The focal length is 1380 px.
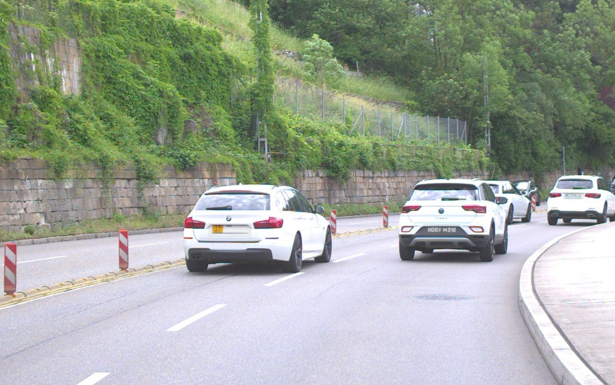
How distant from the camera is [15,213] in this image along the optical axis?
33664 mm

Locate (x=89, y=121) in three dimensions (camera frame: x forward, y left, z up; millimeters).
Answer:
(39741, 6303, 2039)

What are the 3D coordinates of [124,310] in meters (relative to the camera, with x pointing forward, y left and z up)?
(16.15, 2.15, -1.37)

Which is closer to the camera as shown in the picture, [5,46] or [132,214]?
[5,46]

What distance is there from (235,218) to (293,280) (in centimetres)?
137

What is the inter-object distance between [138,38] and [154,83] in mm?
1612

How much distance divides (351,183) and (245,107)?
6.30 meters

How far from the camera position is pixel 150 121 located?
144ft

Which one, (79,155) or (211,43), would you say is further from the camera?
(211,43)

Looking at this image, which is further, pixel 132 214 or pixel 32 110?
pixel 132 214

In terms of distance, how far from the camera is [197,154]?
4485cm

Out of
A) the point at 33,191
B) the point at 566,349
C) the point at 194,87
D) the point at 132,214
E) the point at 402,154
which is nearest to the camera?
the point at 566,349

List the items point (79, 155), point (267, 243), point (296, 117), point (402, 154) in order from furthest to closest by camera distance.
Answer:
point (402, 154) > point (296, 117) > point (79, 155) > point (267, 243)

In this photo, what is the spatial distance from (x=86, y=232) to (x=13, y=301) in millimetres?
19586

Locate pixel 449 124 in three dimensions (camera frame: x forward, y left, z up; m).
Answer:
(78.20, -8.03, 3.84)

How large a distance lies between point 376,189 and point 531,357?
48642 millimetres

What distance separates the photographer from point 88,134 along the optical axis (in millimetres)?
39706

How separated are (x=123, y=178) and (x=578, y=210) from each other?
1463 cm

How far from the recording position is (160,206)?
138 feet

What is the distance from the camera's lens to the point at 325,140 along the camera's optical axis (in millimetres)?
55709

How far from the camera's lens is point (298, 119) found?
55174 mm

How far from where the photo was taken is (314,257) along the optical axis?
23.5 metres

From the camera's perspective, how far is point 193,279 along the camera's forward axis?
69.5 feet
